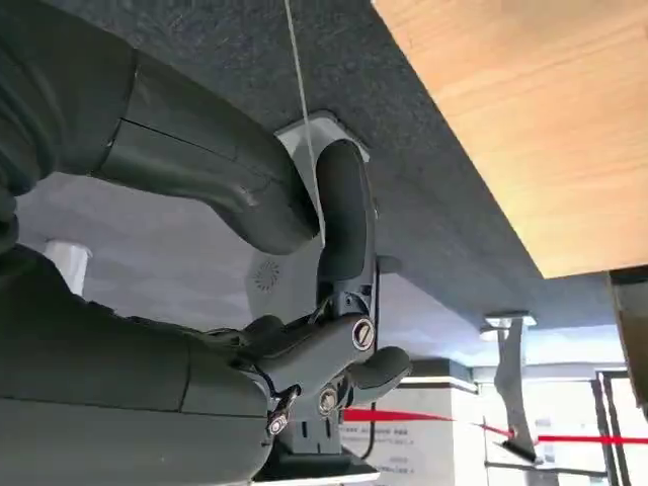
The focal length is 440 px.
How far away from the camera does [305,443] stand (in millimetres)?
1062

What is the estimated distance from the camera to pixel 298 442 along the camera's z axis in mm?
1041

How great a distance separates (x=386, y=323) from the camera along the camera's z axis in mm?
3804

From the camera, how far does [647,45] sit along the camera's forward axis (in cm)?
22.4
